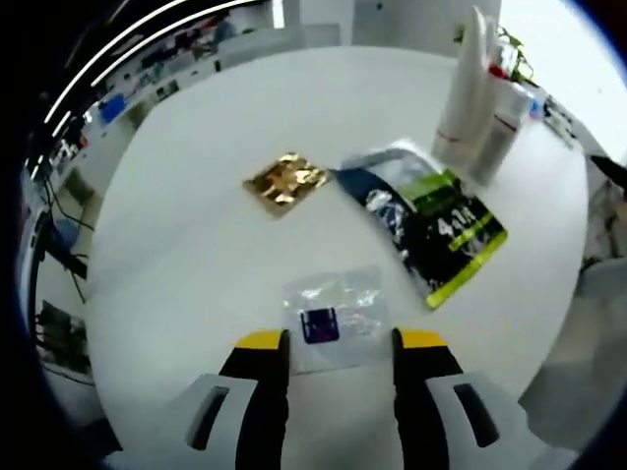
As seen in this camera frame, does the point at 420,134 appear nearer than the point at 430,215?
No

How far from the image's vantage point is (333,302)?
0.131 meters

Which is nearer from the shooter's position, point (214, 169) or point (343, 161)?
point (343, 161)

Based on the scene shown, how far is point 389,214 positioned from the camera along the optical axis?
0.157 m

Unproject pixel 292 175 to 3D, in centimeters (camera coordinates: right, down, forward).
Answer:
(-2.0, -5.7, 19.5)

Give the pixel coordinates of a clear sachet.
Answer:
(333, 316)

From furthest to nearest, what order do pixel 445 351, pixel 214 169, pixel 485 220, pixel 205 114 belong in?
pixel 205 114, pixel 214 169, pixel 485 220, pixel 445 351

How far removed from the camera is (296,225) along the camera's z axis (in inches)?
6.51

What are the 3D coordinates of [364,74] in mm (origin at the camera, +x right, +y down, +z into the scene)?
(110, -385, 378)

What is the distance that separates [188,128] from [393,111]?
0.360m

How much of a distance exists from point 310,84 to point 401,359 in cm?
45.3

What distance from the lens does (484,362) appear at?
9.1 centimetres

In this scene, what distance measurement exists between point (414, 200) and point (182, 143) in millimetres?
352

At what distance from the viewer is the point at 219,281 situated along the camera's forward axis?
14.7 cm

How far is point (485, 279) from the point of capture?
123mm

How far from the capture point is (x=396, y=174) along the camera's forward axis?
0.181 meters

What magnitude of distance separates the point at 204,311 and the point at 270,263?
65 millimetres

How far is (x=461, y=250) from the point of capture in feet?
0.447
